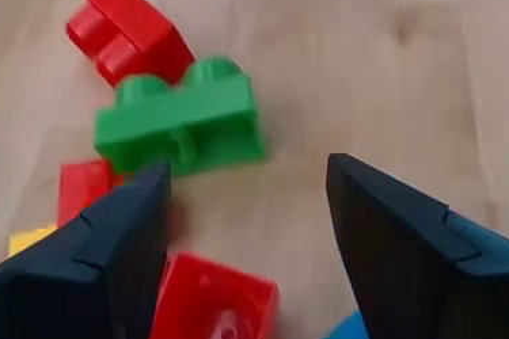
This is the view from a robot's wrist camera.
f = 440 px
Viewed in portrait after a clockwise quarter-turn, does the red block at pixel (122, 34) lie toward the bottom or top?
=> Top
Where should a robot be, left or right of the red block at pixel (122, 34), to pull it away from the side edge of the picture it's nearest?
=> Right
